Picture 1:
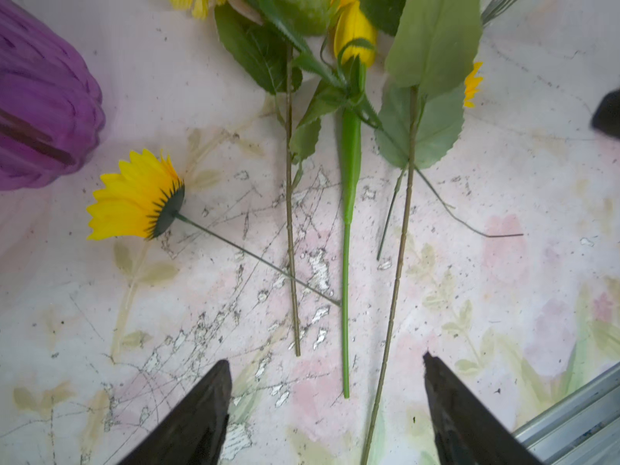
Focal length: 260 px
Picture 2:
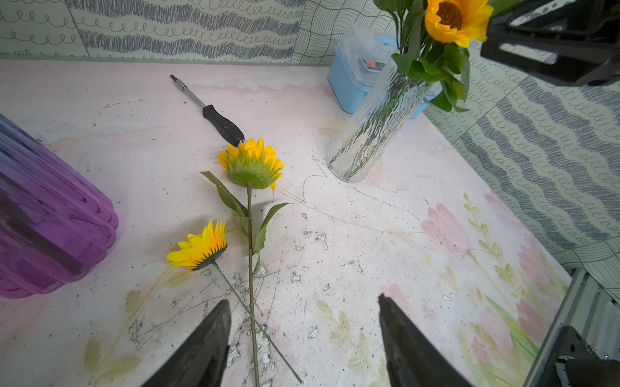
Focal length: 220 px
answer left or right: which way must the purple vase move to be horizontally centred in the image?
Right.

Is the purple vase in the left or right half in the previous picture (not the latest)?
Left.

